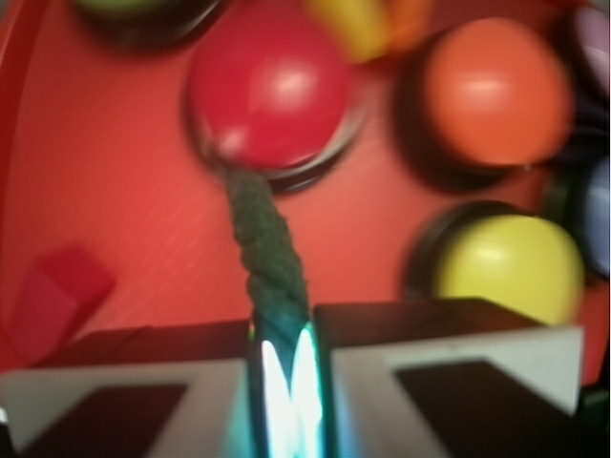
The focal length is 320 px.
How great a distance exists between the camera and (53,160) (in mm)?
154

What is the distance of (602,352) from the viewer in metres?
0.182

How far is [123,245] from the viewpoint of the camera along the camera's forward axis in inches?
6.20

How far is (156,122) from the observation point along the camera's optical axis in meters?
0.157

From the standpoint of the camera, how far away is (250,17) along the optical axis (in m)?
0.127

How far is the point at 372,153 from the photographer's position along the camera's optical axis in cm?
16.5

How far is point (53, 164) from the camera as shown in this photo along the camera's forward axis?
0.154m

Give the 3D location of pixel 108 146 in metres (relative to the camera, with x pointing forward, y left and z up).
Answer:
(0.155, 0.092, 0.044)

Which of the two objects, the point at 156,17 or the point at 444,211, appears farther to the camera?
the point at 444,211

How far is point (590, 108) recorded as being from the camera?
151 mm

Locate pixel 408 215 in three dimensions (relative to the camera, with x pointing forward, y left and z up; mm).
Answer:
(168, -63, 10)

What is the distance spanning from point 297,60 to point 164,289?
0.409ft

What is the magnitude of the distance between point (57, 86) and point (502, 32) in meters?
0.219

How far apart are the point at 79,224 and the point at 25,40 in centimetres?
10.3

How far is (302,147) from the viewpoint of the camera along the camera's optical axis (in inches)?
5.18

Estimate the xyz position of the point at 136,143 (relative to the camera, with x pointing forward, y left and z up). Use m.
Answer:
(0.156, 0.077, 0.046)

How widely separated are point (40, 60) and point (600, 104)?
11.99 inches

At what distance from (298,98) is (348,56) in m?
0.035

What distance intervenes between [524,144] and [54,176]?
0.745 ft

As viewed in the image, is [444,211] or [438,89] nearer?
[438,89]

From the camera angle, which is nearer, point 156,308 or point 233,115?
point 233,115
